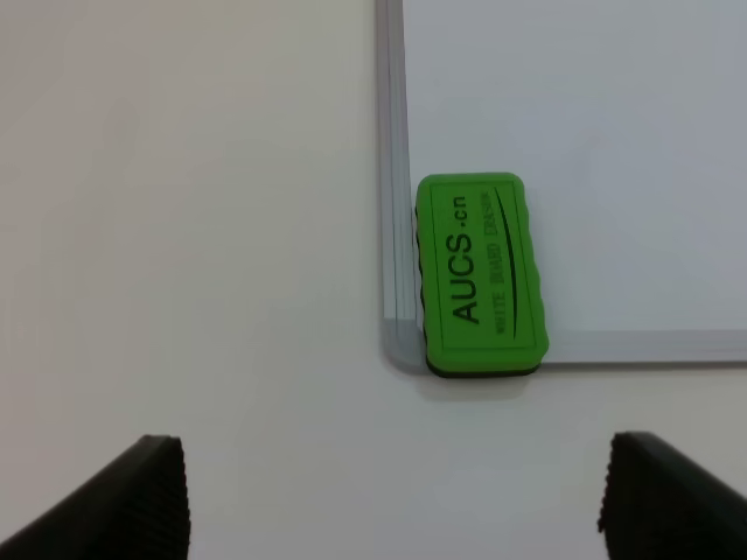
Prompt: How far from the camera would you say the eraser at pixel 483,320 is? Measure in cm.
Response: 35.0cm

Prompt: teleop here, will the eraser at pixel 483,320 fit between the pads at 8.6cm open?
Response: yes

